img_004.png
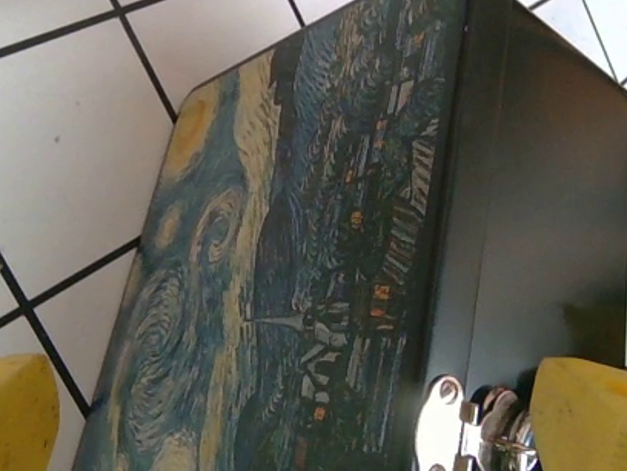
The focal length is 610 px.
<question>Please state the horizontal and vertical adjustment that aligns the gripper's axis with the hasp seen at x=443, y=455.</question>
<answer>About 1.2in right and 1.4in down.</answer>
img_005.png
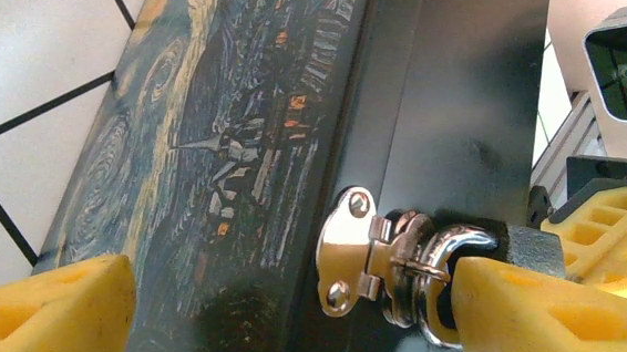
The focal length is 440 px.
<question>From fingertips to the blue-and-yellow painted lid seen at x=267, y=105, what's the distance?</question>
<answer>Something like 1.7in.</answer>
